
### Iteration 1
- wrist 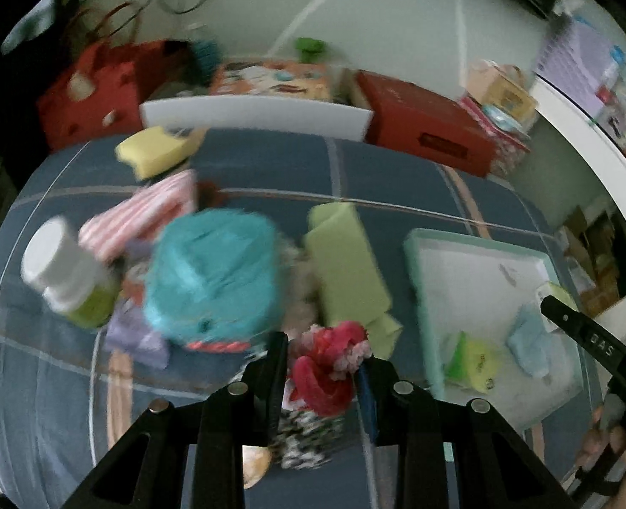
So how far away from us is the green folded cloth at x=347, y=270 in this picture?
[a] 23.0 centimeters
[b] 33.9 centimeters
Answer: a
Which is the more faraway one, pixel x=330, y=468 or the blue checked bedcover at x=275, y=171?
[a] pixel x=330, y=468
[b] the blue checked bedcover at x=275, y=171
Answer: b
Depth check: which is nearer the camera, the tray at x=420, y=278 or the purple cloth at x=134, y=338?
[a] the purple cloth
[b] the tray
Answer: a

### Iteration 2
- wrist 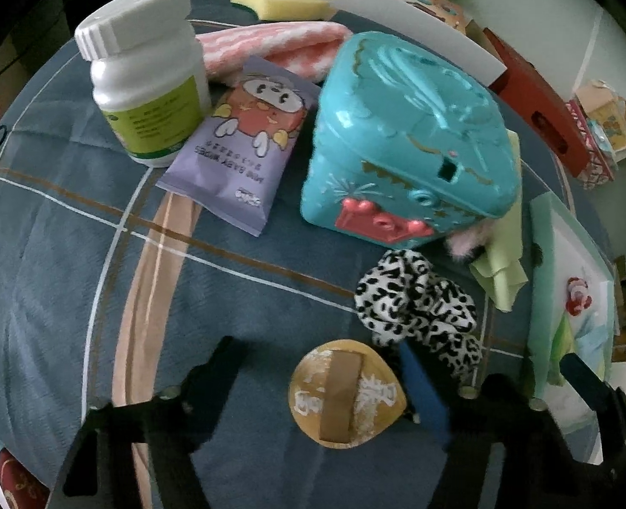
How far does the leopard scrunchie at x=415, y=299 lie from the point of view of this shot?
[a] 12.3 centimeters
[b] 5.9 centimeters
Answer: a
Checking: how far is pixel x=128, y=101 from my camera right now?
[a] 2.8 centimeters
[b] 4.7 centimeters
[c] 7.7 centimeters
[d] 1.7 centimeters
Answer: c
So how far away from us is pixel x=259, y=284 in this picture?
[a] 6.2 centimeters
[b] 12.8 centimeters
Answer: b
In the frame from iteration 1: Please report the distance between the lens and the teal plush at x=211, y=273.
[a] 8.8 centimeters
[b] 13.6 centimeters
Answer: b
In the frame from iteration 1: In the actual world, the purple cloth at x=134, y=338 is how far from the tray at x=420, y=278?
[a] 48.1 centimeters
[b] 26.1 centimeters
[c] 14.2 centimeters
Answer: b
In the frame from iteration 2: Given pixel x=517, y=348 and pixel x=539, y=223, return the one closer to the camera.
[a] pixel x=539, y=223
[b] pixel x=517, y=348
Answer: b
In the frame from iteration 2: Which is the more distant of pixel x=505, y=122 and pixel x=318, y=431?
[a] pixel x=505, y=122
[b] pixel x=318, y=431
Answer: a
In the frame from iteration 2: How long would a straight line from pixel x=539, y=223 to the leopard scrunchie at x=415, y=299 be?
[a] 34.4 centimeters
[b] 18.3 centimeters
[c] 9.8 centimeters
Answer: b
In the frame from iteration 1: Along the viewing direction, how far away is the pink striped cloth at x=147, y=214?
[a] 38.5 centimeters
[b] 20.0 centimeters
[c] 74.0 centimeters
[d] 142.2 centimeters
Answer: b
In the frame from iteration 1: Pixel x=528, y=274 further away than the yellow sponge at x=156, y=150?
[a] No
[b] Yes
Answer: b
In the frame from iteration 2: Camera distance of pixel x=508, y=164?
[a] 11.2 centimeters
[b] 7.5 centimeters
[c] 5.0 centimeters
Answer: b
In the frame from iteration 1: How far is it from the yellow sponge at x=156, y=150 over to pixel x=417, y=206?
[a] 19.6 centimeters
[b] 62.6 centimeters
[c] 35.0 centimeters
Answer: c
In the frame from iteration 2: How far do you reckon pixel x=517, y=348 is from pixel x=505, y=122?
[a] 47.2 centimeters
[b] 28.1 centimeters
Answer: b
